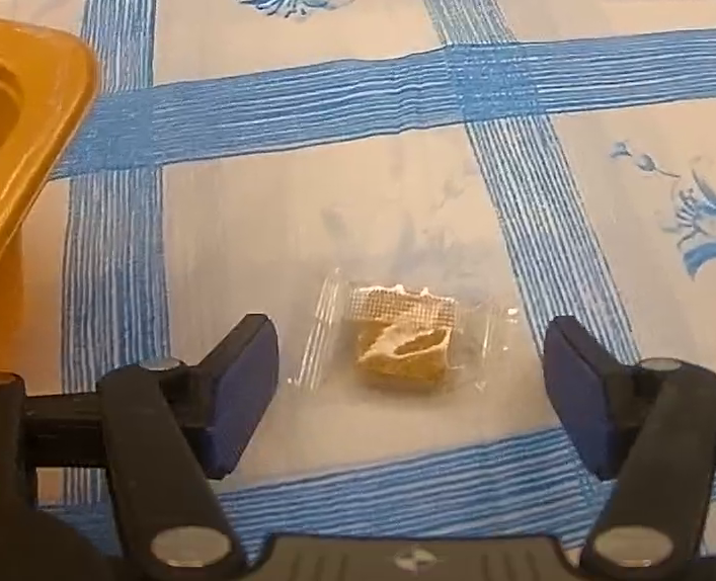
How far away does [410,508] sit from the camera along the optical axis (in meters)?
0.156

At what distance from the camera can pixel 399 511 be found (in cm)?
15.6

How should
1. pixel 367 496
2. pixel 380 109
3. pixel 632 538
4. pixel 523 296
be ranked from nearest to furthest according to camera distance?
pixel 632 538 < pixel 367 496 < pixel 523 296 < pixel 380 109

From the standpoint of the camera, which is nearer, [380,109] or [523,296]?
[523,296]

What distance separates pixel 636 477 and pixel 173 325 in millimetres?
124

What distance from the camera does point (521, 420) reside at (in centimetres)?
16.5

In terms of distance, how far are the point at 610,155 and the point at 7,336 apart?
0.164 metres

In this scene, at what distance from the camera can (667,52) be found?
0.218m

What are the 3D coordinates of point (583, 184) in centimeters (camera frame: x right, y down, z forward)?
(6.0, -2.7, 19.5)

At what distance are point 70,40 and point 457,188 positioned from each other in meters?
0.104

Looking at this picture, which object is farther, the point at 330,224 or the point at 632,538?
the point at 330,224

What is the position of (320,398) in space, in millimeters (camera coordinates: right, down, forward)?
(-8, 24, 168)

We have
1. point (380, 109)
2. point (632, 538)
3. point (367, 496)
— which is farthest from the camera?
point (380, 109)

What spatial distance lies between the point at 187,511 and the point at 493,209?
13.6 centimetres

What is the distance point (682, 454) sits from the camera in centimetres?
7.8

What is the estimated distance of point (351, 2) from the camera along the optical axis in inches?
8.90

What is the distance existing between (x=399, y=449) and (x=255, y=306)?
0.048 m

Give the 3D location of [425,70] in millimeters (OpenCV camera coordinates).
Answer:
(20, -64, 212)

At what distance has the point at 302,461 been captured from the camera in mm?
161

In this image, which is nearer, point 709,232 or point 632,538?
point 632,538

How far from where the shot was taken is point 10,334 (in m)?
0.169

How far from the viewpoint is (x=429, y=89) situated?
0.686 ft
